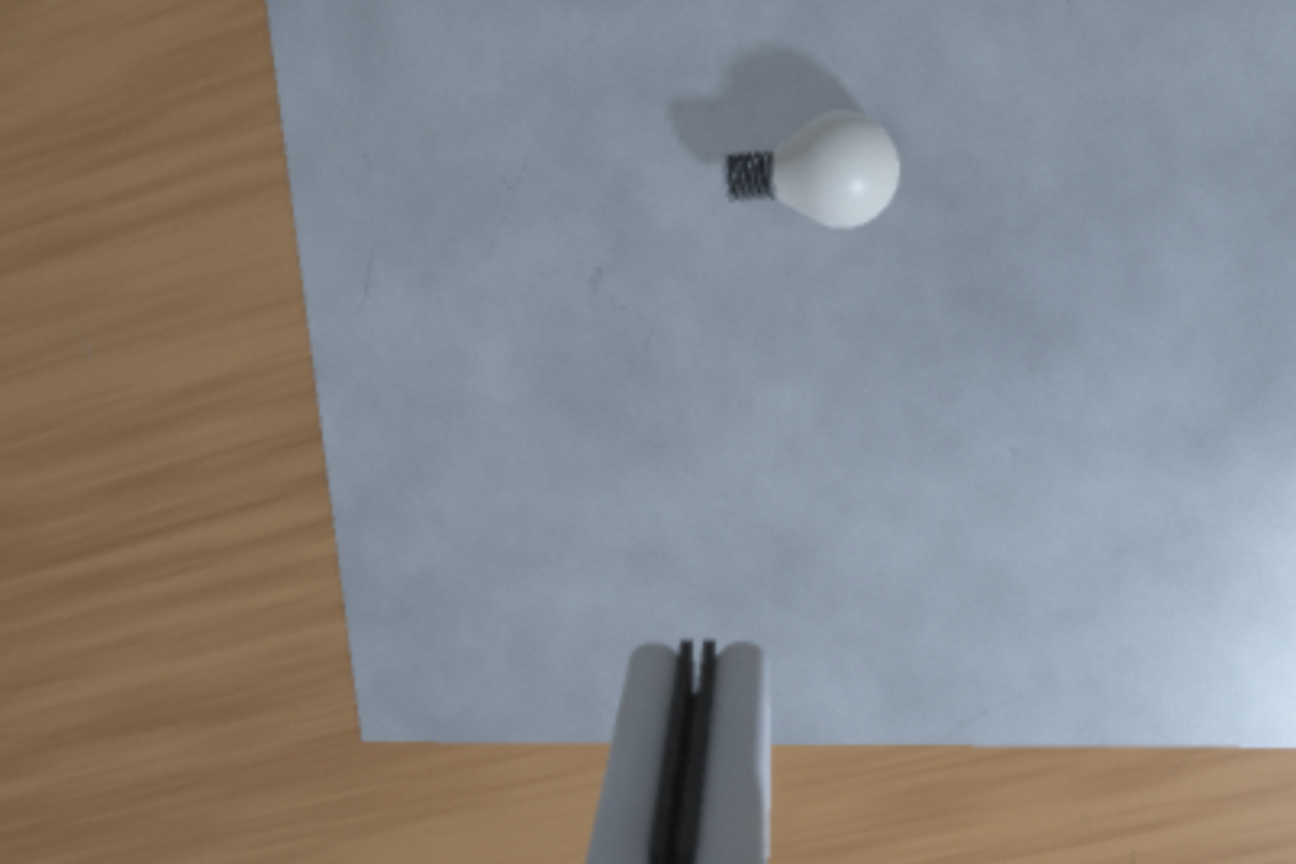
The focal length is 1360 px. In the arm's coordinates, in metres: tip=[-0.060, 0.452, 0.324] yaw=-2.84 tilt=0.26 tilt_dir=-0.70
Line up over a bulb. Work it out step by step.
Bulb: at (820, 172)
Going straight down, the gripper lands at: (905, 359)
Error right in the image: about -0.020 m
Error up in the image: about 0.052 m
Image right, in the arm's axes = (cos(yaw), sin(yaw)) = (cos(-2.84), sin(-2.84)) = (-0.955, -0.297)
Image up, in the arm's axes = (-sin(yaw), cos(yaw)) = (0.297, -0.955)
Move = error right * image right + error up * image up = -0.020 * (-0.955, -0.297) + 0.052 * (0.297, -0.955) = (0.035, -0.044) m
Target = tip + move = (-0.060, 0.452) + (0.035, -0.044) = (-0.025, 0.408) m
Length of the move = sqrt(0.035^2 + (-0.044)^2) = 0.056 m
Lined up already (within 0.02 m)? 0.056 >= 0.02, so no
